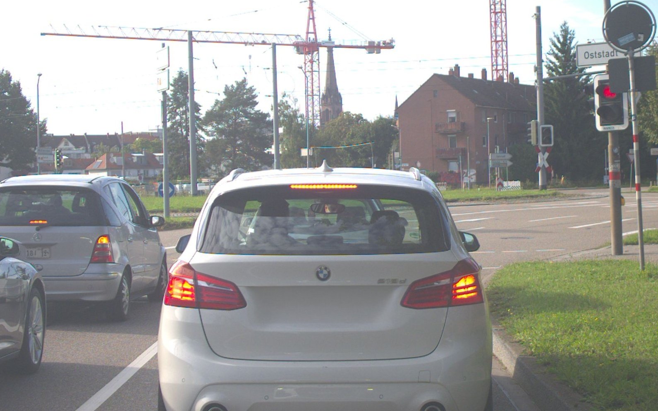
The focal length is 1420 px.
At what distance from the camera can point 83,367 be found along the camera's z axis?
11.6m

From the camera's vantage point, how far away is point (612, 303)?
14.3m

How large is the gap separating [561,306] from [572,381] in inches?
185

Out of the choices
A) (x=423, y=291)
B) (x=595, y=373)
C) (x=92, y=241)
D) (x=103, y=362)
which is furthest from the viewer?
(x=92, y=241)

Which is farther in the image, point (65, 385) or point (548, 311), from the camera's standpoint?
point (548, 311)

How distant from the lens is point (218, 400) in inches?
273

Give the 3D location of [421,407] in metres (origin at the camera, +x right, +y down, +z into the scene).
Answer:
(0.45, 0.98, 6.92)

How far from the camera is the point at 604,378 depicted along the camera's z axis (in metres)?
9.26

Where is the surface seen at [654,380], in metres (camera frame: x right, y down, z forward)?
(2.07, 1.10, 8.97)

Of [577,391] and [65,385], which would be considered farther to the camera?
[65,385]

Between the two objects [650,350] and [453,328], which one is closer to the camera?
[453,328]

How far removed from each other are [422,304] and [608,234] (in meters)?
26.3

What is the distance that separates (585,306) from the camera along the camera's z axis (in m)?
14.0

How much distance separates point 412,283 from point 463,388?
22.5 inches

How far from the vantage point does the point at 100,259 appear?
1437cm

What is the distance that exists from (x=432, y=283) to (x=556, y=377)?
3.03 metres

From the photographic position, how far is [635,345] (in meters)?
11.1

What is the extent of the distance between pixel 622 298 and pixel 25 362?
6799mm

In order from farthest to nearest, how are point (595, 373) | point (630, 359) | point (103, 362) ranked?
point (103, 362), point (630, 359), point (595, 373)

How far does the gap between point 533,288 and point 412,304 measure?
30.3ft

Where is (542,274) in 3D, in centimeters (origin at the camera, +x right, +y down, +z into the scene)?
(278, 90, 1846)

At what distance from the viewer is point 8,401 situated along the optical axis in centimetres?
990

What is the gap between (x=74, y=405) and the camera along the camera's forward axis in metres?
9.57
